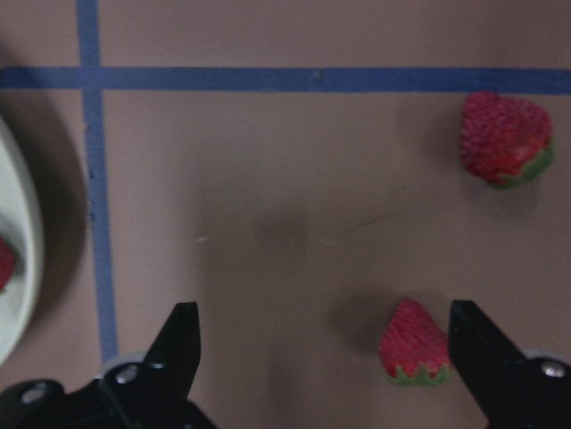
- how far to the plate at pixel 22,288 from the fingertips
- Approx. 14.2cm
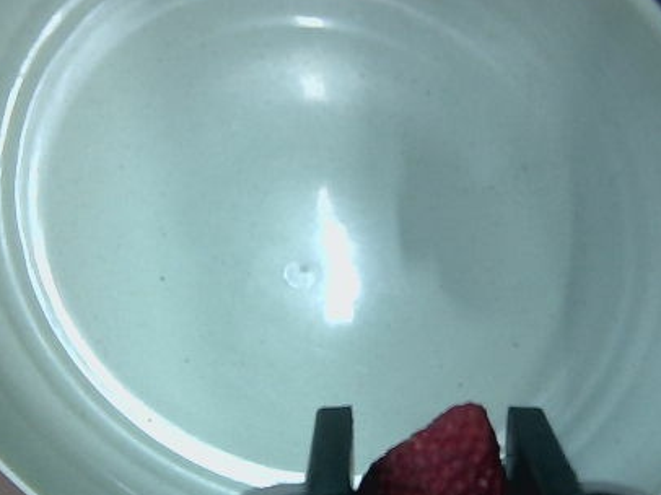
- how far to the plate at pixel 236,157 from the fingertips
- Approx. 8.2cm
